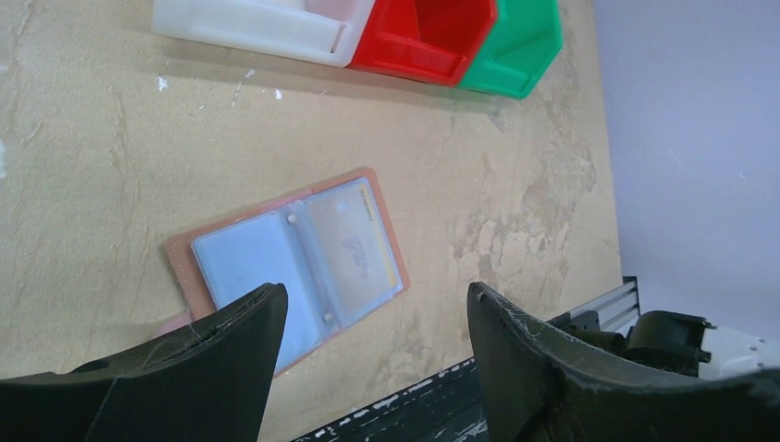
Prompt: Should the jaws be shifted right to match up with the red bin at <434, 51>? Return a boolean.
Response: true

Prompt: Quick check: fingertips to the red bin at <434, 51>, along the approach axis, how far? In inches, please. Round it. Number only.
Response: 9

